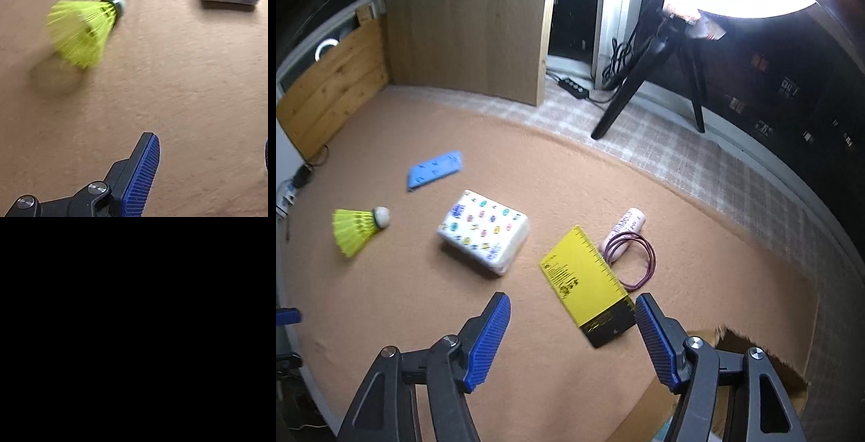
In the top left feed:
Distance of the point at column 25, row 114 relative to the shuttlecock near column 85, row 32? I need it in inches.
Straight line: 3.5 inches.
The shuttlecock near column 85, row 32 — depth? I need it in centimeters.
Maybe 21.4 centimeters.
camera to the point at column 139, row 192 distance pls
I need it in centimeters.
Maybe 9.5 centimeters.
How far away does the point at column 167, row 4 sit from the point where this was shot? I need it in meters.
0.272 meters or so.
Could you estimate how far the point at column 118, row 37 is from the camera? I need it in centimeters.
About 24.8 centimeters.
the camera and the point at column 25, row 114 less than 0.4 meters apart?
yes
